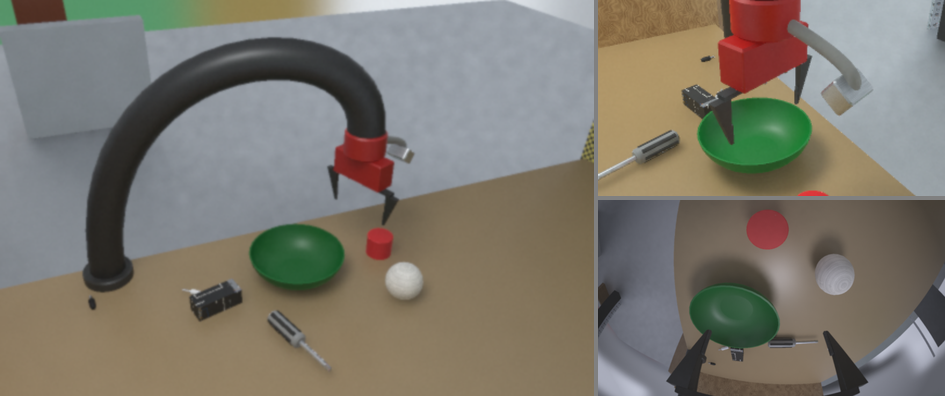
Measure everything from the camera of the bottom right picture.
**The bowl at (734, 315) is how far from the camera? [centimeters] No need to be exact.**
~28 centimeters.

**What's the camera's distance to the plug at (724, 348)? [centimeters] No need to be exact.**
~37 centimeters.

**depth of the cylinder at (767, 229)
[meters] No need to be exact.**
~0.14 meters.

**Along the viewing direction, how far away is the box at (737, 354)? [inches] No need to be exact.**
~14 inches.

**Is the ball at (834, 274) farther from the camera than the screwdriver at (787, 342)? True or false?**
False.

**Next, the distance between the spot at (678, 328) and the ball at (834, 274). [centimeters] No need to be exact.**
~214 centimeters.

